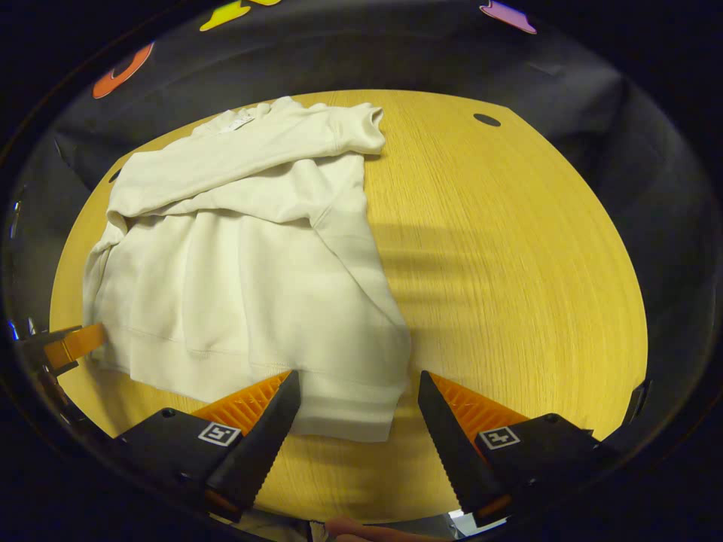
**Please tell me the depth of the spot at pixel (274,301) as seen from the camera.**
about 170 mm

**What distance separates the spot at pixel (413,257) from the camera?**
about 200 mm

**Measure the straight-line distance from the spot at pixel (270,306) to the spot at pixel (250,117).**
about 409 mm

